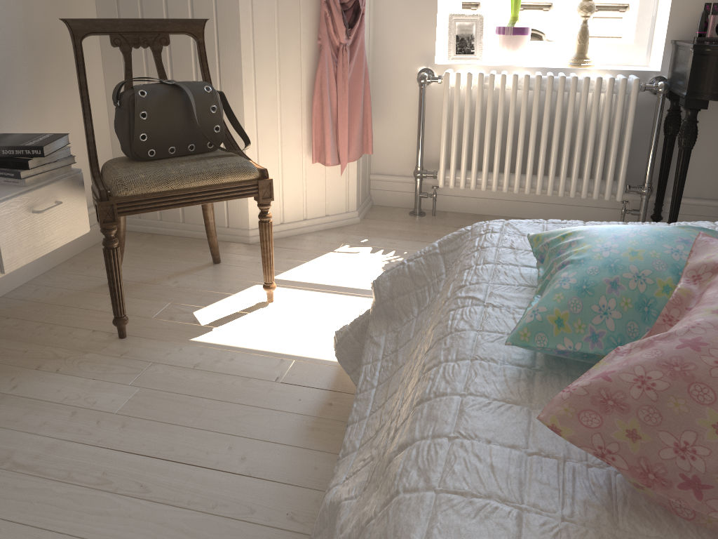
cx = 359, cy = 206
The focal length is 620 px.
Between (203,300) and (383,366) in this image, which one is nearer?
(383,366)

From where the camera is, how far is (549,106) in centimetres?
259

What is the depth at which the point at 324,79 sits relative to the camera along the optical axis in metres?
2.46

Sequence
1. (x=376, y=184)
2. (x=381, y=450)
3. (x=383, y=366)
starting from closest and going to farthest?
(x=381, y=450) → (x=383, y=366) → (x=376, y=184)

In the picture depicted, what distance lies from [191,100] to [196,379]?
821 millimetres

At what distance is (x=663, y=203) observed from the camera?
9.01 ft

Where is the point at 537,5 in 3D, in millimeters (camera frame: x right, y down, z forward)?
(829, -934, 2874)

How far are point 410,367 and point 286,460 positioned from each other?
48 cm

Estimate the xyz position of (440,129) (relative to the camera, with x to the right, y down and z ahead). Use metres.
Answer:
(0.38, -0.36, 2.90)

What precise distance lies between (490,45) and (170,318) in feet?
6.39

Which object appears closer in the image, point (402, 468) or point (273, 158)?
point (402, 468)

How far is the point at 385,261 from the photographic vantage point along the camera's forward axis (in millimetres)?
2397

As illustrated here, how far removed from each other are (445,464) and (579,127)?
7.29ft

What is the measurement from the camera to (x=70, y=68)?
7.61 ft

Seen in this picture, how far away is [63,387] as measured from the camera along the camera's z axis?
5.20 ft

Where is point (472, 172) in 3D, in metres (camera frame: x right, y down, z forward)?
(0.50, -0.16, 2.76)

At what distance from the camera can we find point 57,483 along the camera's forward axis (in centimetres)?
127

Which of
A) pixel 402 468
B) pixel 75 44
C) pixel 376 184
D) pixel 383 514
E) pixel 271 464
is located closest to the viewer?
pixel 383 514

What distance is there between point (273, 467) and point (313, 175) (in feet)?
4.91

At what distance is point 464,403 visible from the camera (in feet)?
2.34

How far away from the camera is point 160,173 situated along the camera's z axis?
1.79 metres

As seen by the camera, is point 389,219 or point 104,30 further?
point 389,219

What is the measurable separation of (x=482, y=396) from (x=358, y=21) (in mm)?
2030
